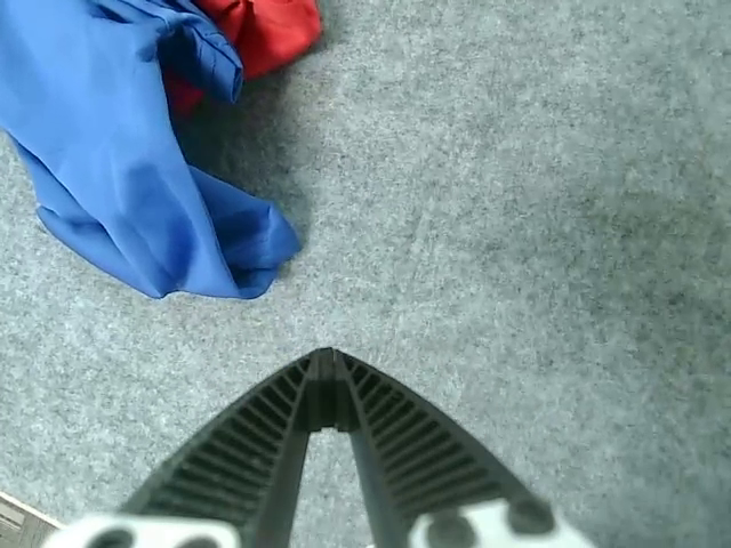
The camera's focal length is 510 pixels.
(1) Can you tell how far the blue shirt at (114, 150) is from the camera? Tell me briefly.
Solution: The distance from the camera to the blue shirt at (114, 150) is 22.8 centimeters.
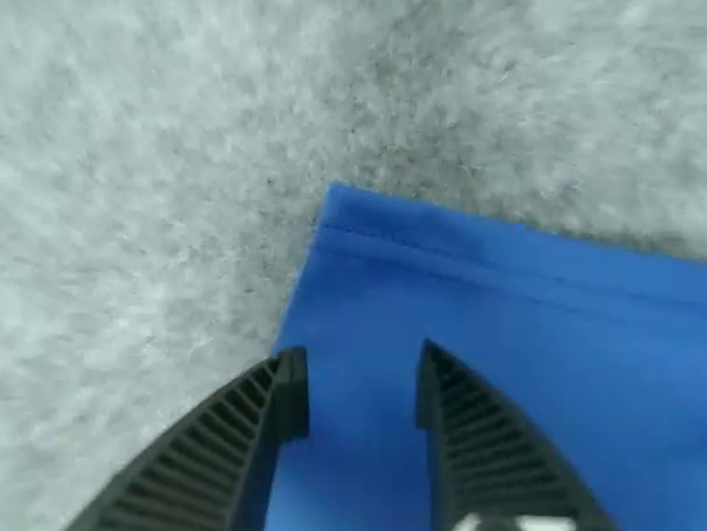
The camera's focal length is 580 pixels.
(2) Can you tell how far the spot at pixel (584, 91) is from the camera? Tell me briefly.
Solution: The distance from the camera to the spot at pixel (584, 91) is 14.6 centimeters.
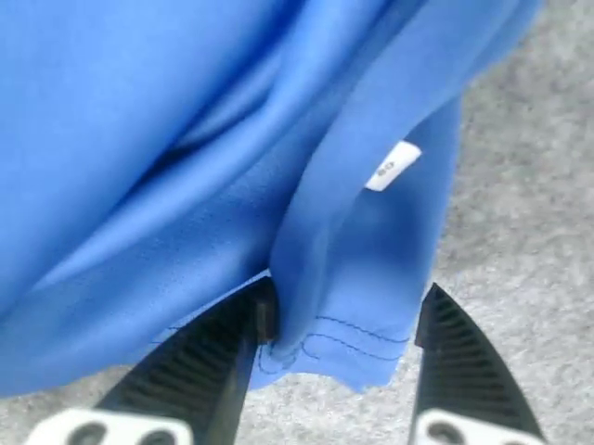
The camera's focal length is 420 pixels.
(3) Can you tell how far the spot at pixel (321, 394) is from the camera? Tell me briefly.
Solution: The distance from the camera to the spot at pixel (321, 394) is 15.9 centimeters.
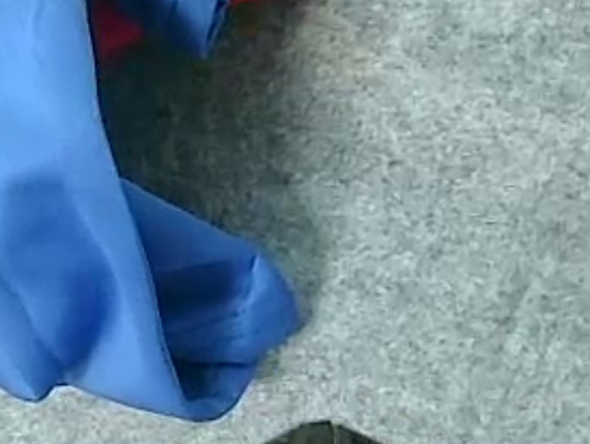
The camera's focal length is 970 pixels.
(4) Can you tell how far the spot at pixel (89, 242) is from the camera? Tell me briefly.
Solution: The distance from the camera to the spot at pixel (89, 242) is 23.9 centimeters.
